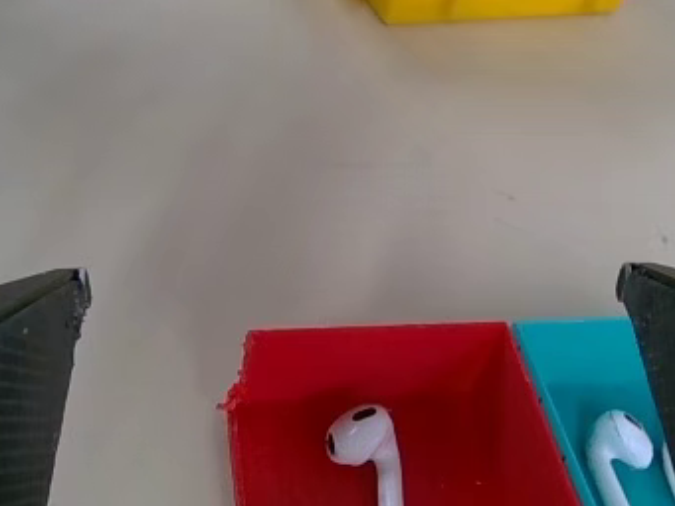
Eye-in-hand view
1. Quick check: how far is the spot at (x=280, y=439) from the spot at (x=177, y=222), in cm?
9.6 centimetres
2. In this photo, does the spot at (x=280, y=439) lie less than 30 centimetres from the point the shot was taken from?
yes
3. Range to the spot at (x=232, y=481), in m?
About 0.218 metres.
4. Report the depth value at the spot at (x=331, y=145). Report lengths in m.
It's 0.329 metres away.
